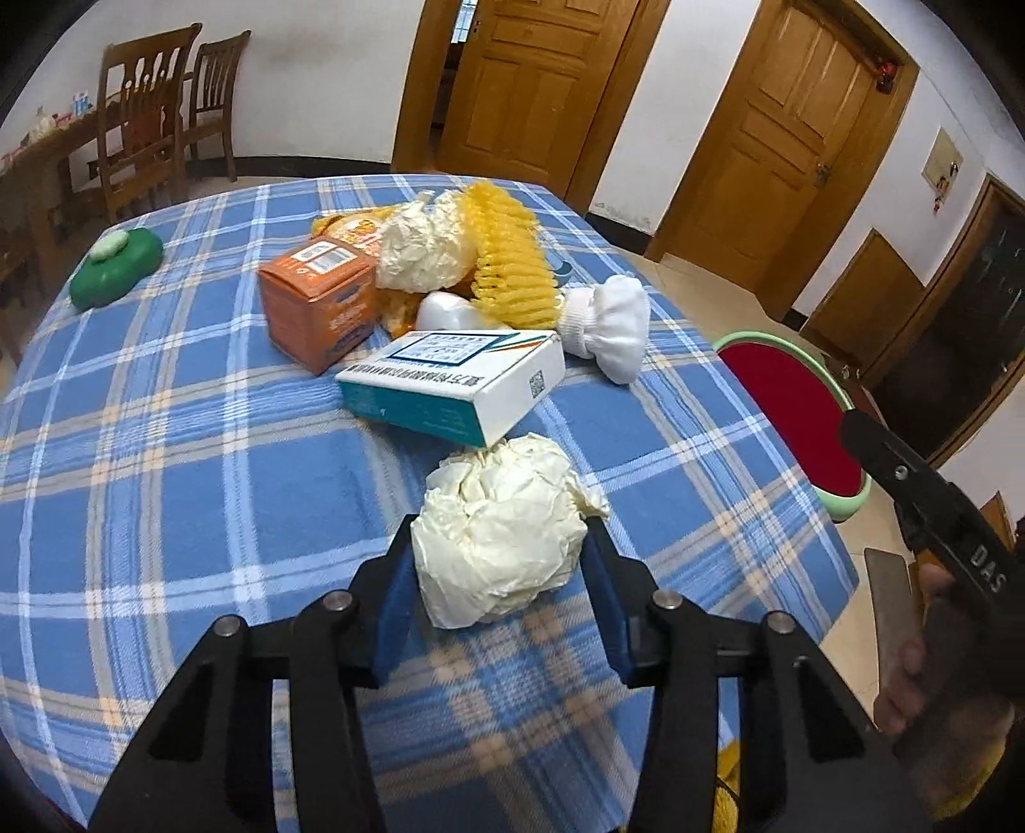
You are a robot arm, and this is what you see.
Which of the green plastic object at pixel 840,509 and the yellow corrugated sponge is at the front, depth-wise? yellow corrugated sponge
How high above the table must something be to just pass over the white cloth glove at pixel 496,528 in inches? 2.2
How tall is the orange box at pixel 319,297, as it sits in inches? 2.0
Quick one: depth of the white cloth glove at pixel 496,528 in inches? 3.9
